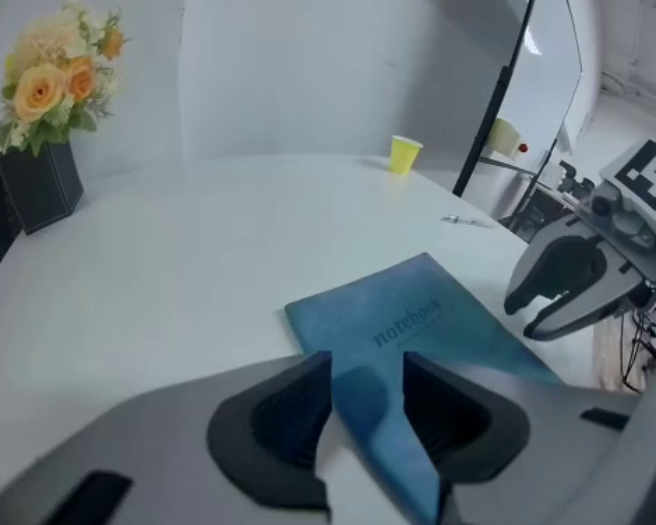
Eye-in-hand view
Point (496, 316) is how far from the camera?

approx. 16.8 cm

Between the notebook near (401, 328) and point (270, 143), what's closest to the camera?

the notebook near (401, 328)

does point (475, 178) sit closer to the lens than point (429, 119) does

no

